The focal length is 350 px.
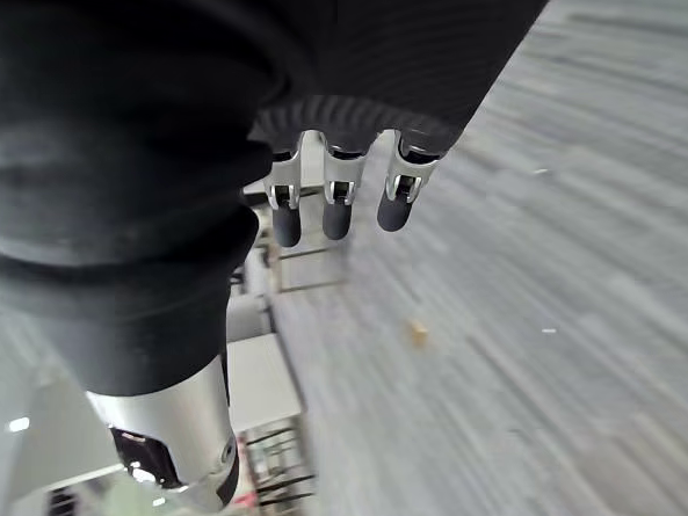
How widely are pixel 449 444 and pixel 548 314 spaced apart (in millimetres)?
754

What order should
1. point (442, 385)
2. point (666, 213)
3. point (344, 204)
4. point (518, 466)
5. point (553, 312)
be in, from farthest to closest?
point (442, 385) > point (518, 466) > point (553, 312) > point (666, 213) > point (344, 204)

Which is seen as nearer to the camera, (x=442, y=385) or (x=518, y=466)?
(x=518, y=466)

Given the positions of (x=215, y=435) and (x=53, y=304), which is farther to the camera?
(x=215, y=435)

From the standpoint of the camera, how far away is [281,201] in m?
0.168

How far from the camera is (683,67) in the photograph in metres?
0.572

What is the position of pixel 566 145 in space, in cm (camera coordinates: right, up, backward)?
(45.9, 23.2, -76.0)

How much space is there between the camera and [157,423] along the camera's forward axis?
0.062 meters

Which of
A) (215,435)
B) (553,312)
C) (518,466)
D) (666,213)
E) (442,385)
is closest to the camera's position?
(215,435)

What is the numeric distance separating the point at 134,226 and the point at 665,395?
910 millimetres

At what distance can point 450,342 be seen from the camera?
122.5cm

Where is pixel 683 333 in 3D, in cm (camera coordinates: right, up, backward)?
(58.6, -13.1, -61.8)

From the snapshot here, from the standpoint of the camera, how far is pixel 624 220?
681mm

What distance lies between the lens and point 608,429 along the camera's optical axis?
2.506ft

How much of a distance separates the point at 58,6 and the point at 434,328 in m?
1.343

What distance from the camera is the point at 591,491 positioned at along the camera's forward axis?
820 mm

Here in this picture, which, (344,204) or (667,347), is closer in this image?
(344,204)

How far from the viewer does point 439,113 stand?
7.1 cm

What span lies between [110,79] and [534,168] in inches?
36.89

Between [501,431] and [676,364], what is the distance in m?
0.562

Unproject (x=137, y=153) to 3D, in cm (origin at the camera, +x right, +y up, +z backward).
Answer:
(-2.5, 1.2, -4.1)

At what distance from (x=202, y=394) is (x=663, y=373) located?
872mm

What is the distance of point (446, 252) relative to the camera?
1165 mm
